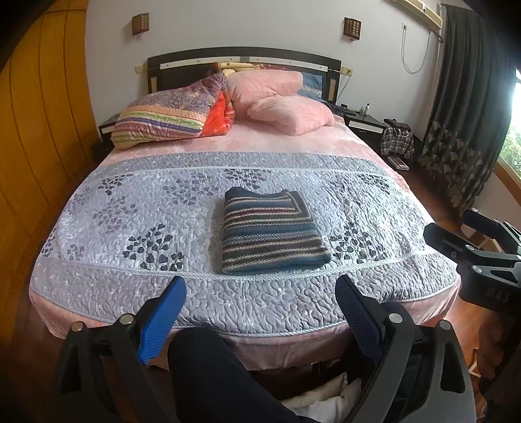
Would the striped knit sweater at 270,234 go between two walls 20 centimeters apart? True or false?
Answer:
False.
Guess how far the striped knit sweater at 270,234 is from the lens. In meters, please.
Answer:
~0.48 meters.
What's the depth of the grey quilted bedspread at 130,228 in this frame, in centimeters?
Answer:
~53 centimeters.
